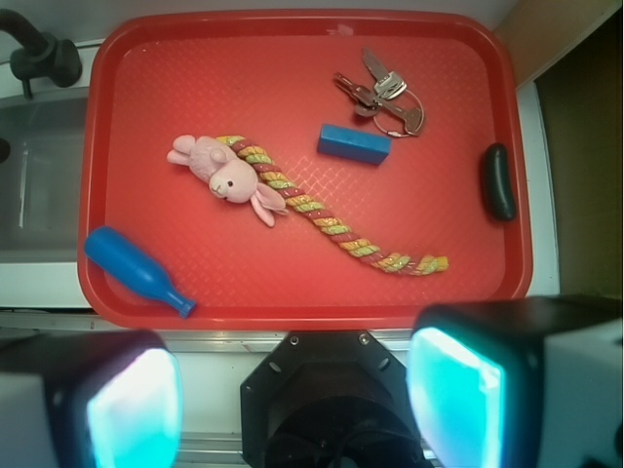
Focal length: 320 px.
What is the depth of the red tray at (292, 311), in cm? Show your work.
Physical span ≈ 40.2 cm
Opposite edges: (83, 170), (524, 170)
Span in the image = 524 - 83 = 441 px
Depth = focal length * physical span / span in the image = 320 * 40.2 / 441 = 29.2 cm
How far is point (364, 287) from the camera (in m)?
0.285
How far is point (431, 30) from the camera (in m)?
0.302
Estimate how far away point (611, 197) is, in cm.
23.9
